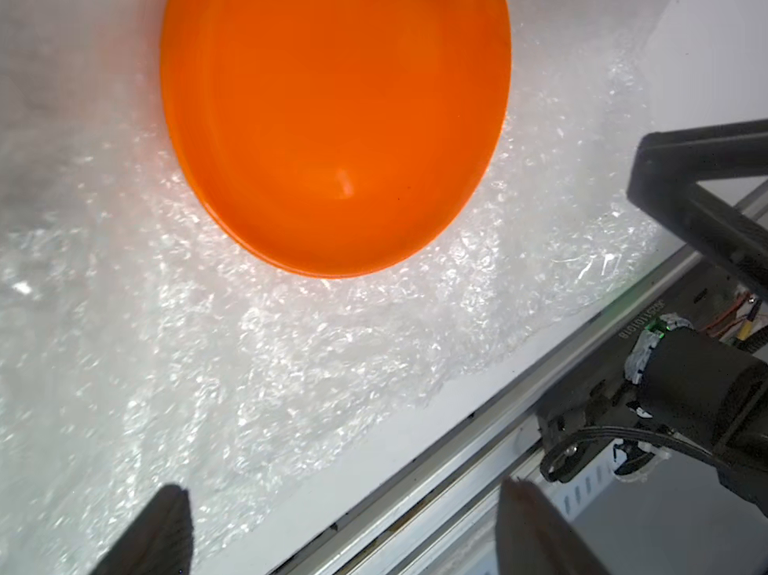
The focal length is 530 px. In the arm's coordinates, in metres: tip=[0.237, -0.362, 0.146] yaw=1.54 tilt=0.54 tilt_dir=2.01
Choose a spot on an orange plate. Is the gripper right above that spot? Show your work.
Orange plate: at (337, 39)
Going straight down, the gripper lands at: (196, 273)
Offset right in the picture: about 0.057 m
Offset up in the picture: about 0.085 m
Picture right, in the arm's axes = (cos(yaw), sin(yaw)) = (cos(1.54), sin(1.54)) = (0.031, 1.000)
Picture up, in the arm's axes = (-sin(yaw), cos(yaw)) = (-1.000, 0.031)
Move = offset right * picture right + offset up * picture up = 0.057 * (0.031, 1.000) + 0.085 * (-1.000, 0.031) = (-0.083, 0.060) m
Target = tip + move = (0.237, -0.362) + (-0.083, 0.060) = (0.154, -0.302) m
Distance to move = sqrt((-0.083)^2 + 0.060^2) = 0.102 m
Lined up (within 0.02 m)? 0.102 >= 0.02, so no
